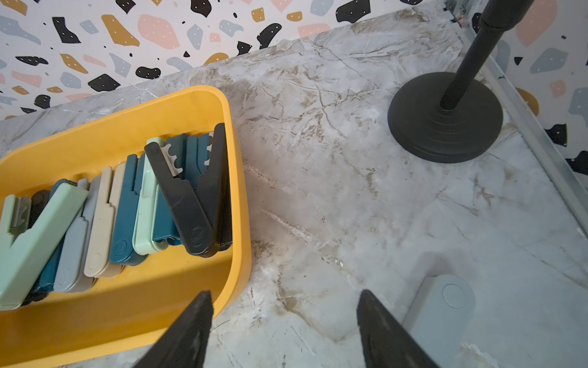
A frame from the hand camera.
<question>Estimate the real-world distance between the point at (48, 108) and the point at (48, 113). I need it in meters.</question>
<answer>0.018 meters</answer>
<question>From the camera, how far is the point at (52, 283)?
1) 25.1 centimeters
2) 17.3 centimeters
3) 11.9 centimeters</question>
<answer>1</answer>
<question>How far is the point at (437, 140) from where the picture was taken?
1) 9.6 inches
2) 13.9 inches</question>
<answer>1</answer>
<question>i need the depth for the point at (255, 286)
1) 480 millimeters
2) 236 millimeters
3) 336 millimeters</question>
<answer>2</answer>
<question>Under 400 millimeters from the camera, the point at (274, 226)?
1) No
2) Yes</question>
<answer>2</answer>
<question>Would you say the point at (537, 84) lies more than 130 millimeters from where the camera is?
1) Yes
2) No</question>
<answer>1</answer>
